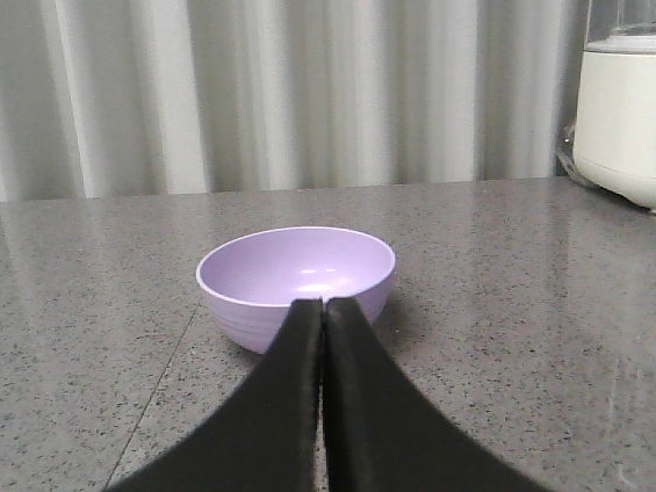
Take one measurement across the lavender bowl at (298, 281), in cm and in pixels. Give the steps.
Actual size: about 12.6 cm
Edge pixels: (208, 306), (394, 255)
Size in the image = sqrt((394 - 208)^2 + (306 - 255)^2) = 193 px
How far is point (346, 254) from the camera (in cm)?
43.4
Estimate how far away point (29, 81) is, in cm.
78.1
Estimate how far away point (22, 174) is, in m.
0.80
